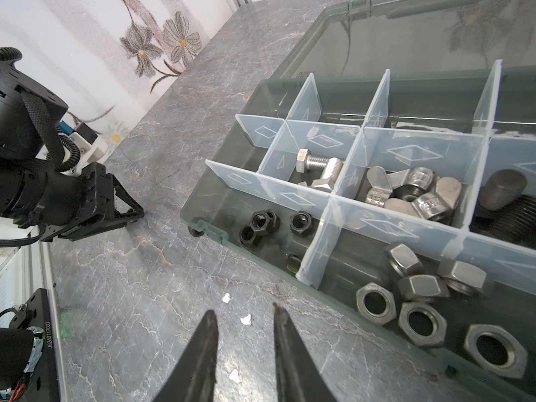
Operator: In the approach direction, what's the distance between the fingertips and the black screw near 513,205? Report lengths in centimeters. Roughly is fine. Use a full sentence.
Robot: The fingertips would draw even with the black screw near 513,205 after a forward move of 6 centimeters.
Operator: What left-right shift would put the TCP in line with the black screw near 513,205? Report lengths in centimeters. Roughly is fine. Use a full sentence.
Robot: Taken left-right from the claw, the black screw near 513,205 is located 17 centimeters to the right.
